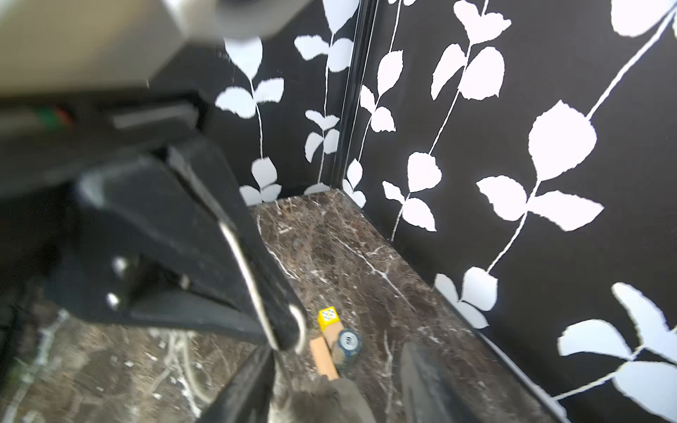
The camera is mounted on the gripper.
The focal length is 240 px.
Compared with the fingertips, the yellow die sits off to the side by 1.6 cm to the left.
